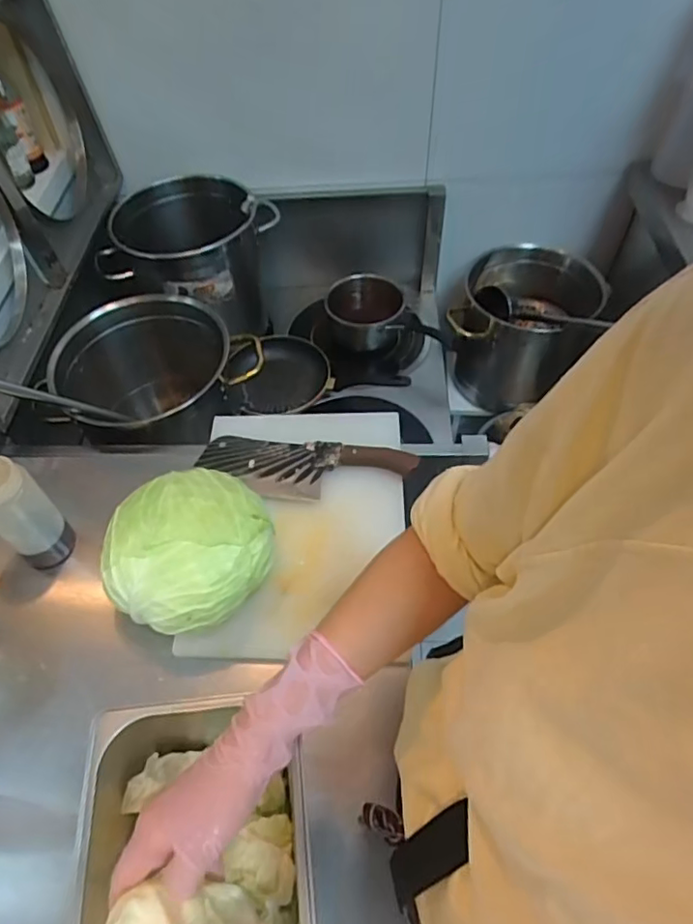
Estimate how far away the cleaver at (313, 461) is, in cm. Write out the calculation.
Edges: (194, 462), (410, 473)
Real size ≈ 28.1 cm
Size in pixels = √((410 − 194)² + (473 − 462)²) = 216 px
Focal length ≈ 580 px
Distance from the camera = focal length × real size / size in pixels = 580 × 28.1 / 216 = 75.5 cm
